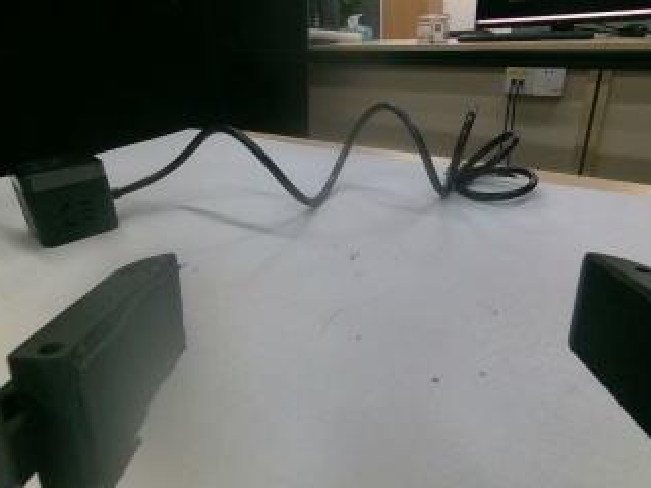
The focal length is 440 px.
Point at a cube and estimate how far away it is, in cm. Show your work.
Pixel: (66, 200)
Opposite edges: (53, 158), (77, 238)
Size in the image = √((77 - 53)² + (238 - 158)²) = 84 px
Real size ≈ 6.3 cm
Depth = focal length · real size / size in the image = 440 · 6.3 / 84 = 33.0 cm
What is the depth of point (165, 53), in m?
1.057
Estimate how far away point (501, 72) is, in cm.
137.2
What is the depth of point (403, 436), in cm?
17.3
